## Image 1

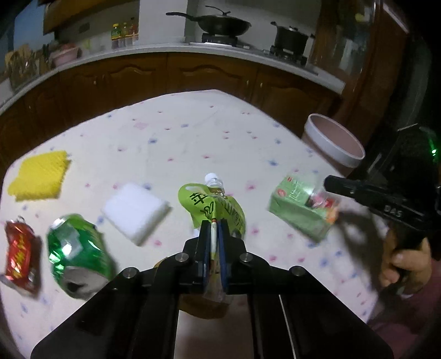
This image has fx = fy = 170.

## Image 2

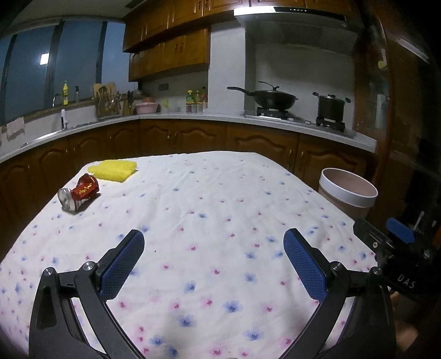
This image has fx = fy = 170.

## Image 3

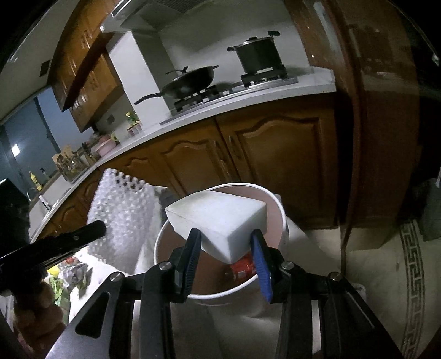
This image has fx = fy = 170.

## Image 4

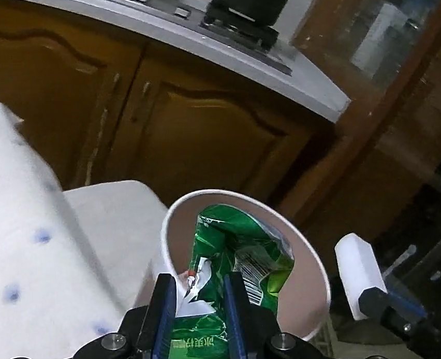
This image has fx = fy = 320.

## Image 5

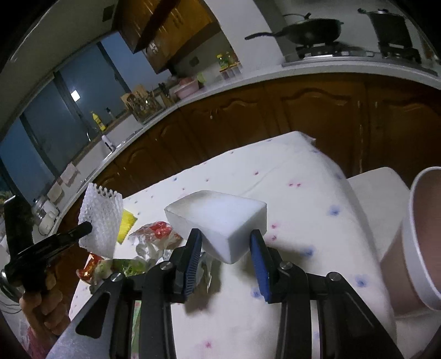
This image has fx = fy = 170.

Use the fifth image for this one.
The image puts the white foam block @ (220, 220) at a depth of 4.8 inches.
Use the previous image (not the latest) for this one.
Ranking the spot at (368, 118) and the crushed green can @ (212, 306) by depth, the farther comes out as the spot at (368, 118).
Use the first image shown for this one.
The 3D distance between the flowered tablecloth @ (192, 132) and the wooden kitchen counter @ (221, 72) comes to 23.7 inches.
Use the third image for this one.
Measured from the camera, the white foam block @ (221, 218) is 4.8 inches away.
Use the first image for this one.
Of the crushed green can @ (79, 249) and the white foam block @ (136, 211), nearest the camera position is the crushed green can.
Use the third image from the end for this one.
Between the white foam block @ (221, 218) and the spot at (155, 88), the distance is 45.2 inches.
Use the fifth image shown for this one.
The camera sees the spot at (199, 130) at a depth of 52.7 inches.
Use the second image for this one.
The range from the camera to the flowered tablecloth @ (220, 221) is 10.7 inches.
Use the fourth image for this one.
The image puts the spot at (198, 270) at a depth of 4.8 inches.
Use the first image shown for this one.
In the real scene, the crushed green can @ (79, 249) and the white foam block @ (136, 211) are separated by 3.1 inches, point to point.
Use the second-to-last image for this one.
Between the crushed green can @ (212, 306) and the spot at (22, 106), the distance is 30.9 inches.
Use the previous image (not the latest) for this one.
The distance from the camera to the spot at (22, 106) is 26.7 inches.
